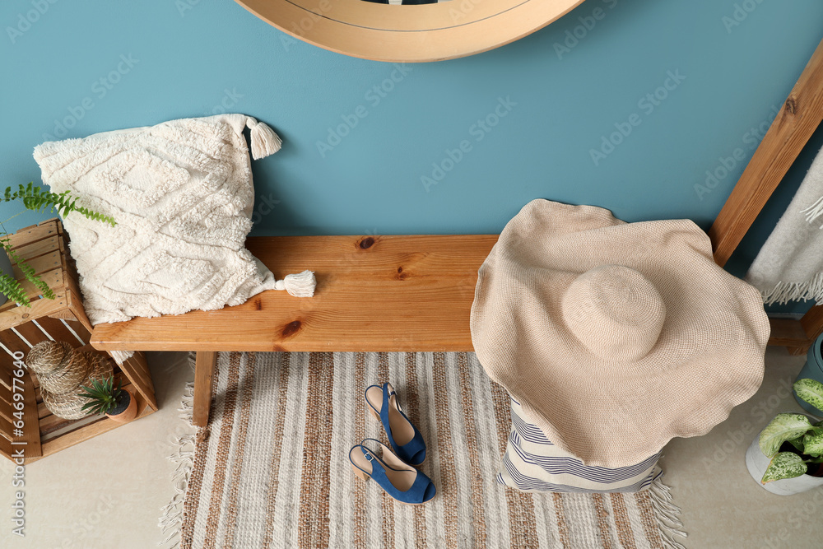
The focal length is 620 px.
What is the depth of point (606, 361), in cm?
116.0
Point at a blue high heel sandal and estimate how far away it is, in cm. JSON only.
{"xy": [391, 473], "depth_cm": 139.3}
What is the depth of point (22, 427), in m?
1.445
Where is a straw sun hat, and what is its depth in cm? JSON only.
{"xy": [616, 331], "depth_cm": 110.8}
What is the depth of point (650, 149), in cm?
127.1
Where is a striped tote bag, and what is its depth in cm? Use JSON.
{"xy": [563, 466], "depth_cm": 124.1}
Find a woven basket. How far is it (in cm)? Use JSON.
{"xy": [74, 397], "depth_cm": 141.0}
